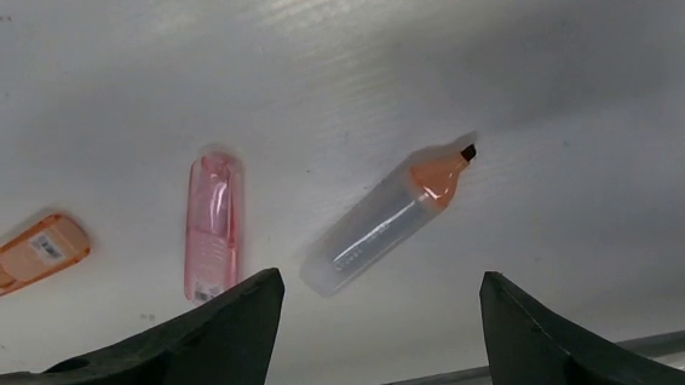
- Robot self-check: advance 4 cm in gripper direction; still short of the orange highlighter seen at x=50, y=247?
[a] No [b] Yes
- [b]
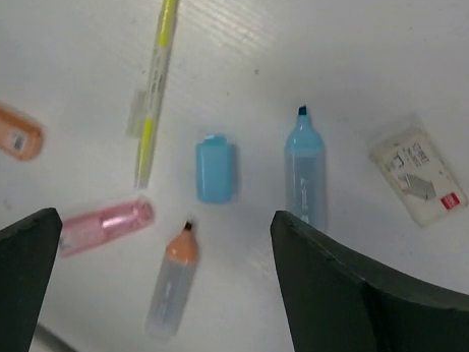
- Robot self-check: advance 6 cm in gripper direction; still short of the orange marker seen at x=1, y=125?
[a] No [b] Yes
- [b]
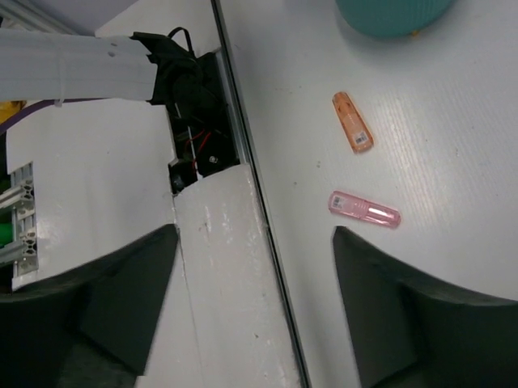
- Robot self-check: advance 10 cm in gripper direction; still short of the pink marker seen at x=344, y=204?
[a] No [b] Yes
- [b]
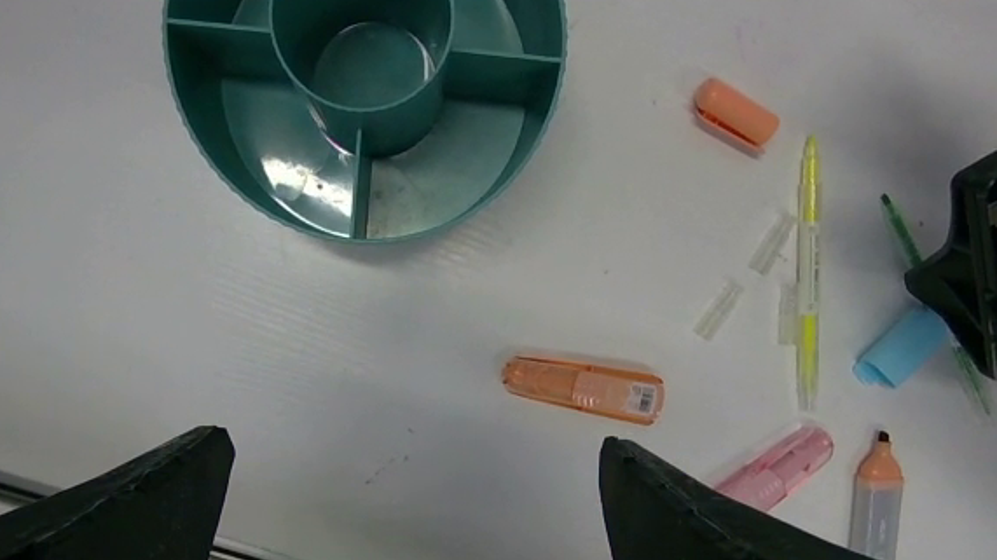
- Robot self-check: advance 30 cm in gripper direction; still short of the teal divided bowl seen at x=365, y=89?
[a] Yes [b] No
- [b]
